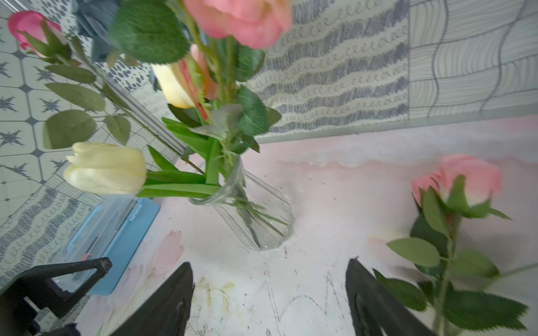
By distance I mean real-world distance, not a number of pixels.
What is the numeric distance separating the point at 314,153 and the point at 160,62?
1.219 ft

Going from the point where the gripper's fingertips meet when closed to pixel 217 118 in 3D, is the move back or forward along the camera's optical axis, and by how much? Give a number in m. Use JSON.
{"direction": "forward", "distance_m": 0.036}

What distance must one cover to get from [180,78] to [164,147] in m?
0.765

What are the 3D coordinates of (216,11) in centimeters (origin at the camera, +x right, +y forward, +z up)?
(-2.0, 7.6, 5.8)

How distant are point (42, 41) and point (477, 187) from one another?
530mm

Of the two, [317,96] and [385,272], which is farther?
[317,96]

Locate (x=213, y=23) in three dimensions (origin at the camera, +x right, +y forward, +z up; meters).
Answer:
(-0.022, 0.078, 0.055)

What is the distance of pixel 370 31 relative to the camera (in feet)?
0.949

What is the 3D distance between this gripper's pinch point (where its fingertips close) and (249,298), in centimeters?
28.3

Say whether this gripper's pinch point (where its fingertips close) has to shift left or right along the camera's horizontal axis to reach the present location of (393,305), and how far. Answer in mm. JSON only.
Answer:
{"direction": "right", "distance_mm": 44}

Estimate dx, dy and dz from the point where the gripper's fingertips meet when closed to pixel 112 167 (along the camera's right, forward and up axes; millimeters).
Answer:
(-103, 30, 49)

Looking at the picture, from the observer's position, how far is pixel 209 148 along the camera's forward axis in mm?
184

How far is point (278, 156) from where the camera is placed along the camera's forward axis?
48.8 cm

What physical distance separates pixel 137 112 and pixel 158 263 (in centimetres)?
51.0

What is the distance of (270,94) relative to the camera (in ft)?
1.483

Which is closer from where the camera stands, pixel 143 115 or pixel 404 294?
pixel 404 294

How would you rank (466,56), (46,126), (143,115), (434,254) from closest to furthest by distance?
(434,254)
(46,126)
(466,56)
(143,115)

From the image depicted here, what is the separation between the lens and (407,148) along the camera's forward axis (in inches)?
13.10

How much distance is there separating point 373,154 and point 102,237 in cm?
70.2

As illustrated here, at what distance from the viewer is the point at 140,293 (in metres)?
0.458

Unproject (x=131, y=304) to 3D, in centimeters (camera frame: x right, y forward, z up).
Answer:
(-32.7, 45.3, -31.6)

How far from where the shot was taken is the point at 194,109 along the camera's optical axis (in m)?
0.149

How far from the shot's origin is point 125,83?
24.60 inches

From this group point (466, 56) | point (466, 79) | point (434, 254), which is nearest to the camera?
point (434, 254)

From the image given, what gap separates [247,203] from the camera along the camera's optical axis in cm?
28.6

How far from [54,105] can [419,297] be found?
2.948 feet
